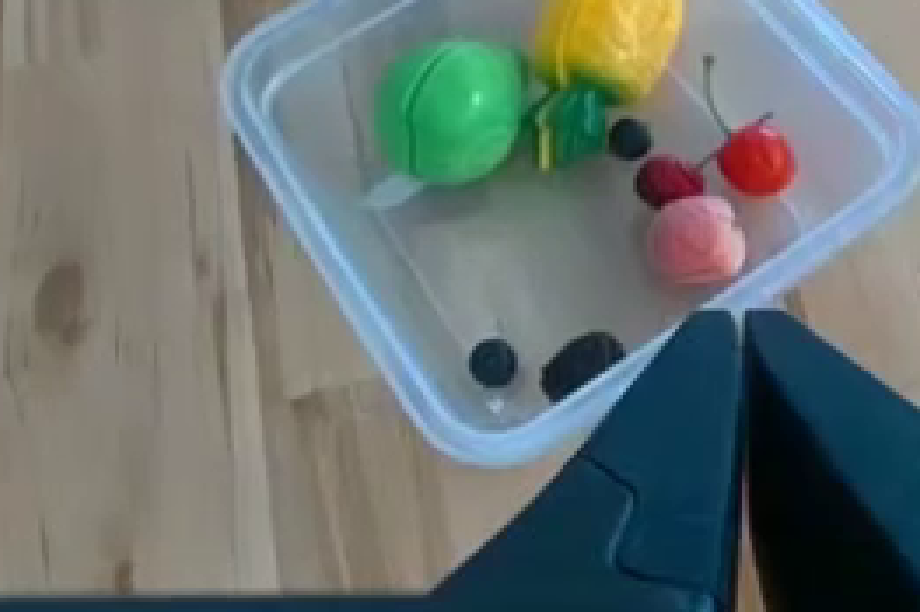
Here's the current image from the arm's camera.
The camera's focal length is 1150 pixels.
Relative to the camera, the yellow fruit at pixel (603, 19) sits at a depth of 39.1 cm.
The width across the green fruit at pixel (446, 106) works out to 5.3 cm.
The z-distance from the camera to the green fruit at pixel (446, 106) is 38.2 cm.
